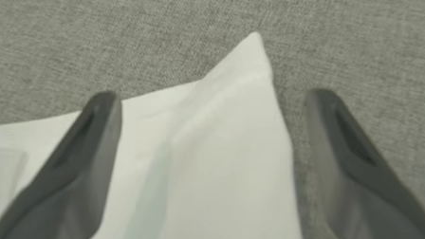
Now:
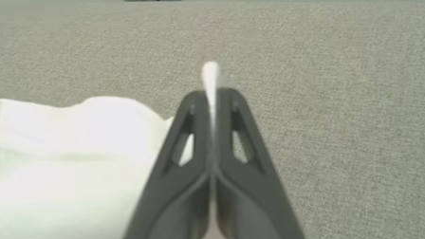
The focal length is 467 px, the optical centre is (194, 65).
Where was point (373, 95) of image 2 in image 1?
out of view
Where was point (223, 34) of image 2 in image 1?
out of view
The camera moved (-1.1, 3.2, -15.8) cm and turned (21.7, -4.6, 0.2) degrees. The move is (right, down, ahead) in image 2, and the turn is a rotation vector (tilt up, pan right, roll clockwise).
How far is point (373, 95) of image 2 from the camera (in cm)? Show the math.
In image 1: out of view, so can't triangulate
Estimated depth: about 27.0 cm
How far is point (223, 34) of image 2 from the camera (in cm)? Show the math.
In image 1: out of view, so can't triangulate
Estimated depth: about 36.2 cm
